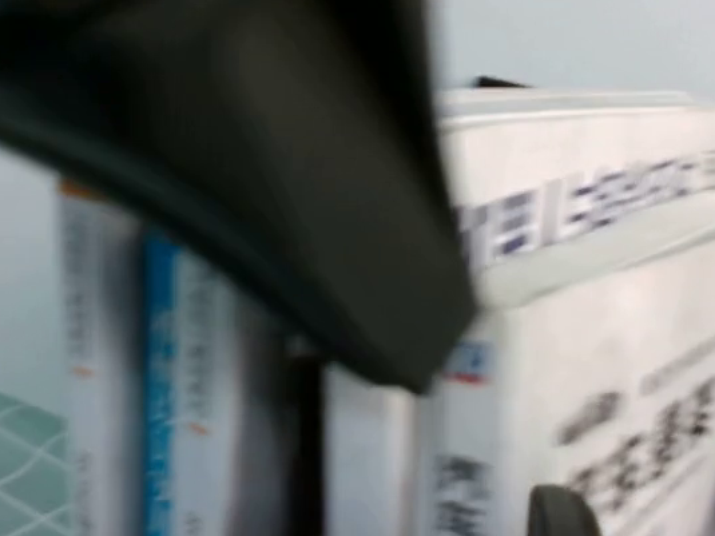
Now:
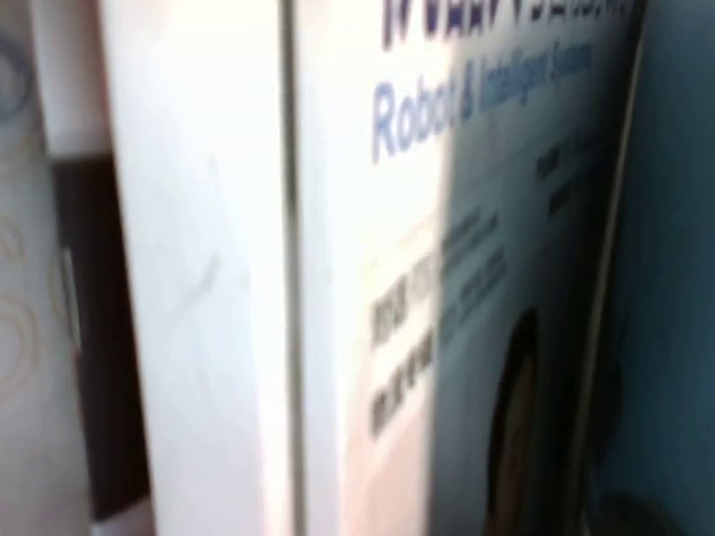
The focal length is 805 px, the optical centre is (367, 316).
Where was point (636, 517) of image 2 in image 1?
on the gripper
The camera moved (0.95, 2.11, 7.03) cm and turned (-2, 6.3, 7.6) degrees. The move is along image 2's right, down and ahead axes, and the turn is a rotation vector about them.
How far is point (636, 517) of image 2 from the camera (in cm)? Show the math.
In image 1: it moves with the camera, so can't triangulate
Depth ≈ 10.0 cm
